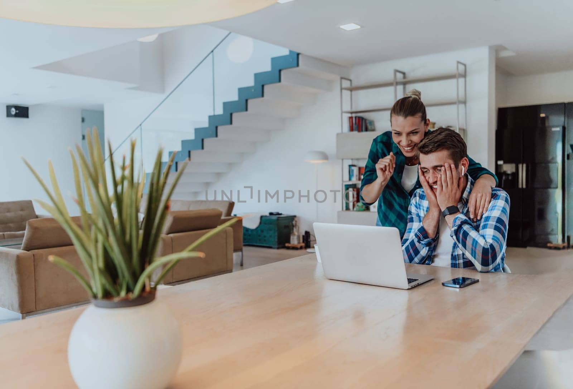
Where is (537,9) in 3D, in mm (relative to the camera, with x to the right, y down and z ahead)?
(2473, -1831, 4977)

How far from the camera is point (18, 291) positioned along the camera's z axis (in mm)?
3734

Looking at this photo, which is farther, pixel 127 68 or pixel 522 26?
pixel 127 68

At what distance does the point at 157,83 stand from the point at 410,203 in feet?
27.1

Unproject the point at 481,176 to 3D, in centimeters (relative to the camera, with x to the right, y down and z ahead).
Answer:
(85, -8, 219)

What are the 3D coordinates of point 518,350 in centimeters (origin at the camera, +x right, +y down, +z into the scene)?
(48, 32, 104)

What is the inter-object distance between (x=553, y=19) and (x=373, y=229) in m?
4.92

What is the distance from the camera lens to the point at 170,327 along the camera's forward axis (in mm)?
854

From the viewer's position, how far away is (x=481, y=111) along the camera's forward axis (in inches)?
267

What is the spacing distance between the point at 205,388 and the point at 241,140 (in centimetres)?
802

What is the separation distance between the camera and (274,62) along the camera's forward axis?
7.07 meters

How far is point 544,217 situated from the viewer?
7441mm

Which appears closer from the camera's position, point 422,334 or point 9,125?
point 422,334

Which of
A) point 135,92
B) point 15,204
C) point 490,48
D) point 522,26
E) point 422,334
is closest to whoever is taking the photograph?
point 422,334

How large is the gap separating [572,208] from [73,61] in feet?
25.4

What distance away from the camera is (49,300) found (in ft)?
12.9

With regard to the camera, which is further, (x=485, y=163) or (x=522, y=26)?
(x=485, y=163)

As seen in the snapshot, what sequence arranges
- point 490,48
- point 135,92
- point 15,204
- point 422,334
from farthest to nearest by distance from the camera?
point 135,92 > point 15,204 > point 490,48 > point 422,334

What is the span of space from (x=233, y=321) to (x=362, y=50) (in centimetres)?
593

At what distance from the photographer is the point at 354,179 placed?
7.51 metres

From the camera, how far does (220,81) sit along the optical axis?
7.67 metres

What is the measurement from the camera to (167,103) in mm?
8156

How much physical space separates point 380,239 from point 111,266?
3.15 ft
